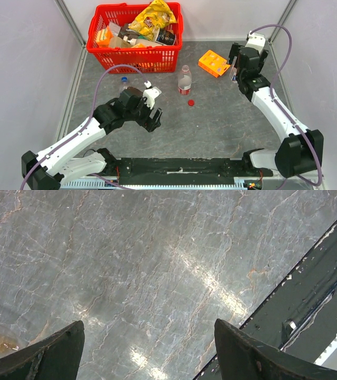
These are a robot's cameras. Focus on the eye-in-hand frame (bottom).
what's the forward distance to the black rail at [296, 307] from the fingertips along the gripper's pointing direction
1) 7.4 in
2) 4.4 in

2

Which way is the black rail at [296, 307] from the gripper, left or right?
1) right
2) left

1

